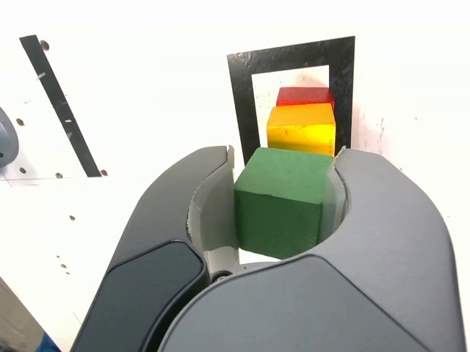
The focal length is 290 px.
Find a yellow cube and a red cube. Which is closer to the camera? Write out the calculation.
Yellow cube: pixel (302, 128), depth ≈ 16.6 cm
Red cube: pixel (305, 95), depth ≈ 21.3 cm
Compare the depths: 16.6 < 21.3
Closer to the camera: yellow cube
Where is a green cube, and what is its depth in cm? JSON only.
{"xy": [280, 200], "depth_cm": 11.7}
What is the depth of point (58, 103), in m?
0.290
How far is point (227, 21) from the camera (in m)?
0.221
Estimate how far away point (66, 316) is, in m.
0.527
